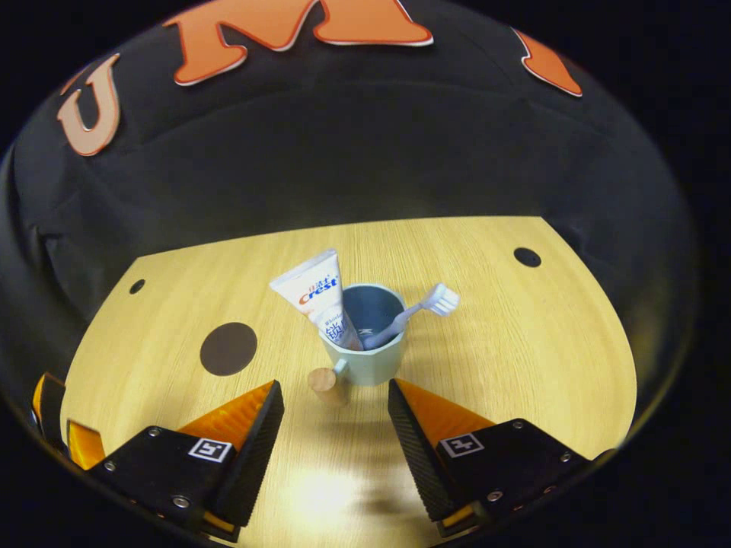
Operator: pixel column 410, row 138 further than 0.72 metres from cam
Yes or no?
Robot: no
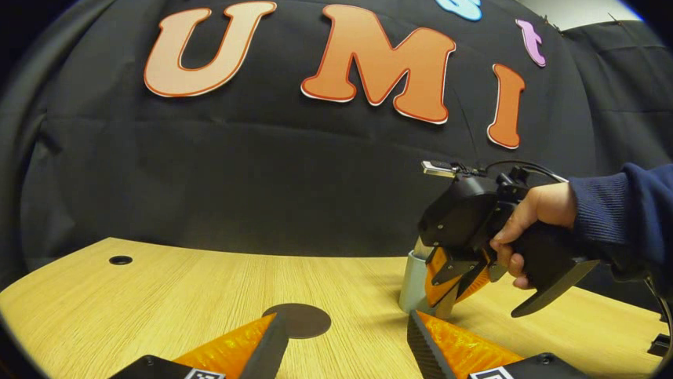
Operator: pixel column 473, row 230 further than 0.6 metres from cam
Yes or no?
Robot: no
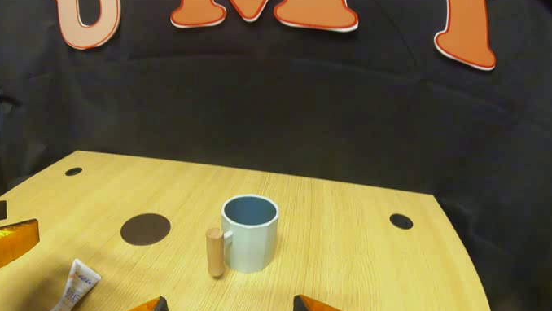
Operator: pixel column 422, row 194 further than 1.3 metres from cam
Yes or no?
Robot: no
